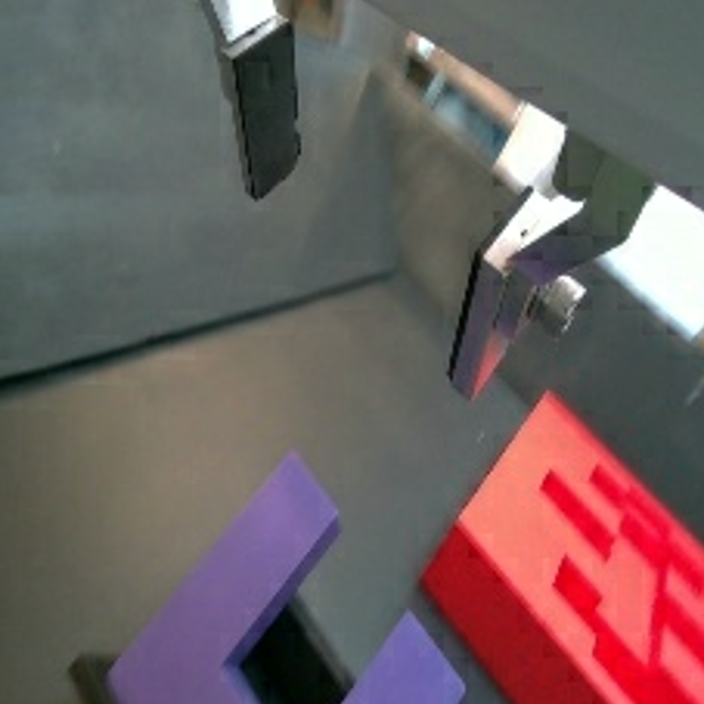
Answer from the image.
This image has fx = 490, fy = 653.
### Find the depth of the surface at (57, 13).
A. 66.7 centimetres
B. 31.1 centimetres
B

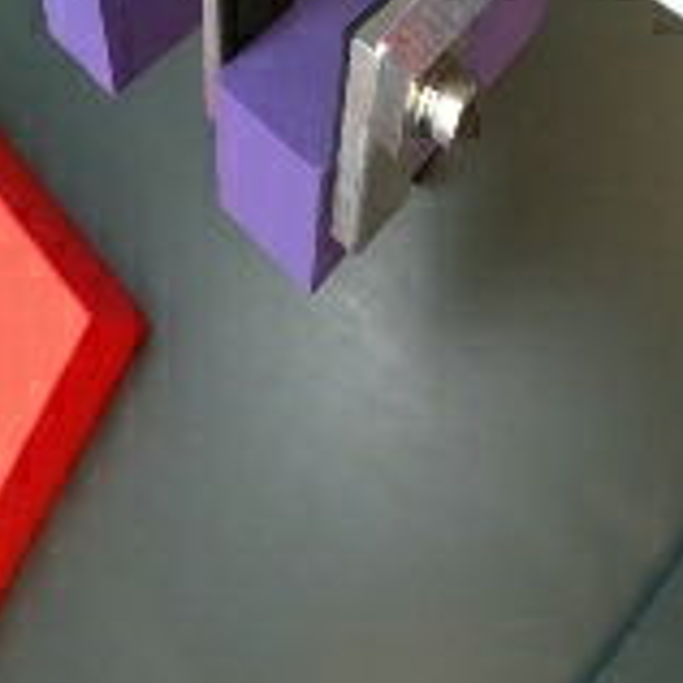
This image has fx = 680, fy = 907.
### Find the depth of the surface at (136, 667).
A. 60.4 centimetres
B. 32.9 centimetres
B

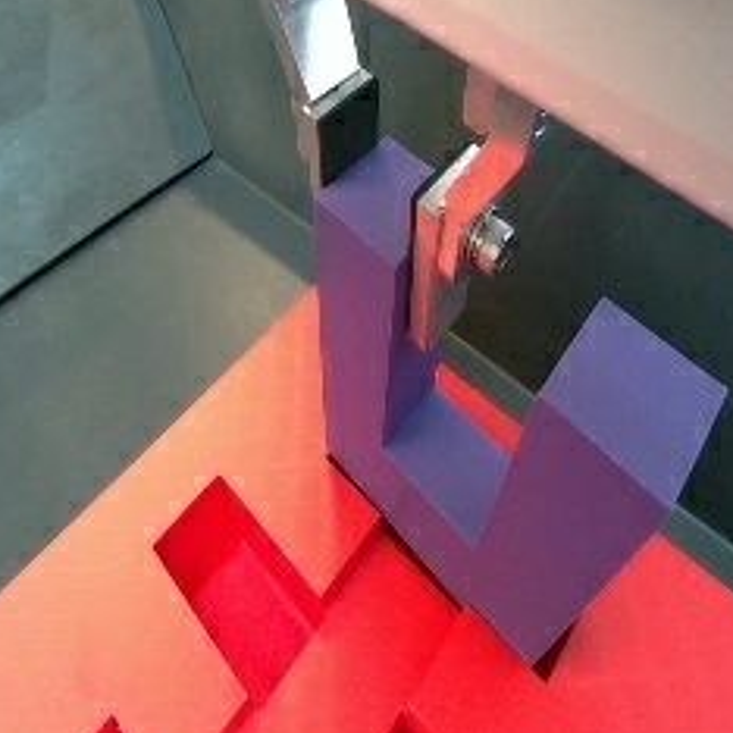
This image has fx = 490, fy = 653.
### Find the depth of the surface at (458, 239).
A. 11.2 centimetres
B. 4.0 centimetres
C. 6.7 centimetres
A

